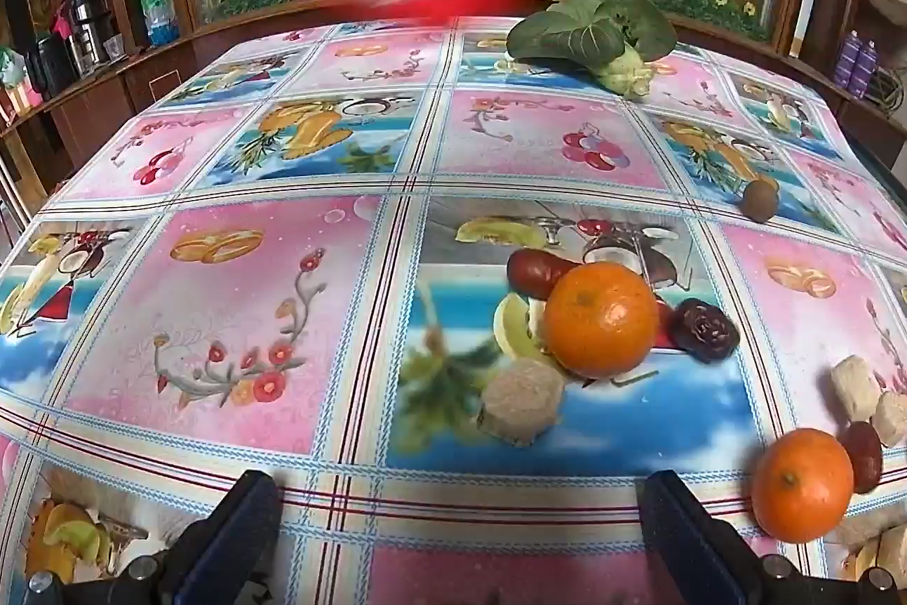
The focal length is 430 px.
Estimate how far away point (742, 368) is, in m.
0.132
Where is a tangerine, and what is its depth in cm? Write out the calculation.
Pixel: (603, 313)
Edge pixels: (551, 292), (650, 348)
Size in the image = √((650 − 551)² + (348 − 292)²) = 114 px
Real size ≈ 3.2 cm
Depth = focal length × real size ÷ size in the image = 430 × 3.2 ÷ 114 = 12.1 cm
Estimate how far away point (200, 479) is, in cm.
10.8
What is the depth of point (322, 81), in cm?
29.4
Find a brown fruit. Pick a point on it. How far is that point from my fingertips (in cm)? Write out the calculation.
Where the fingertips would meet: pixel (459, 462), depth ≈ 13.1 cm
Brown fruit: pixel (533, 271), depth ≈ 14.2 cm
Forward = object depth − fingertip depth = 14.2 − 13.1 = 1.1 cm
Right of the fingertips ≈ 2.5 cm
Down from the fingertips ≈ -6.1 cm
Total distance = √(forward² + right² + down²) = √(1.1² + 2.5² + (-6.1)²) = 6.7 cm
